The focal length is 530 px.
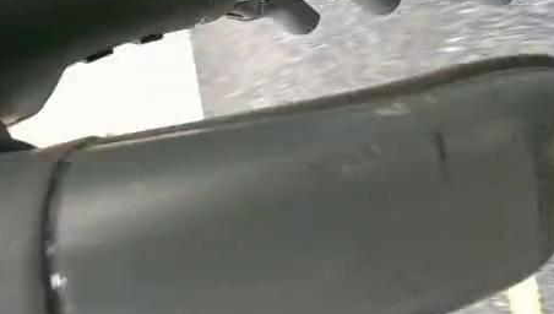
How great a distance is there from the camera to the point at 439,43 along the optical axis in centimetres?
61.1

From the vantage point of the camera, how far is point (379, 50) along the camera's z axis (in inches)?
27.46

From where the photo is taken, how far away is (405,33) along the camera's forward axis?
0.650 meters

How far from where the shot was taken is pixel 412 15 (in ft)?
2.091

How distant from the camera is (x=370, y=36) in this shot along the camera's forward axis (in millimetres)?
703
